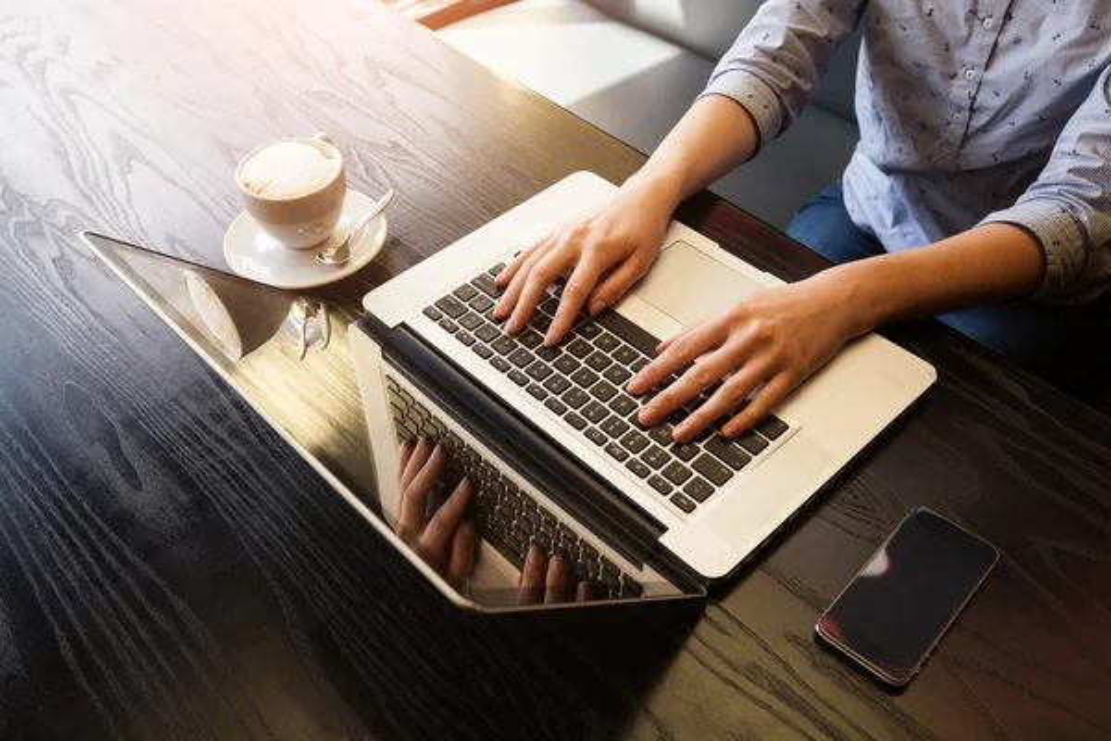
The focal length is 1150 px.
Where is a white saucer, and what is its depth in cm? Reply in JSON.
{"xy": [302, 263], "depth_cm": 91.0}
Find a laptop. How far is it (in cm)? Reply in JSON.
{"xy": [589, 412], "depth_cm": 78.9}
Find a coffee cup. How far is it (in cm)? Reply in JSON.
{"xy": [295, 189], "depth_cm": 86.9}
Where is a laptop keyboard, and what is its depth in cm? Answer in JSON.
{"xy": [602, 389], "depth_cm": 80.2}
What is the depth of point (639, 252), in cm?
88.1
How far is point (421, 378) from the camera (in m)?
0.824
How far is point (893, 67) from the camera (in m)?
1.054
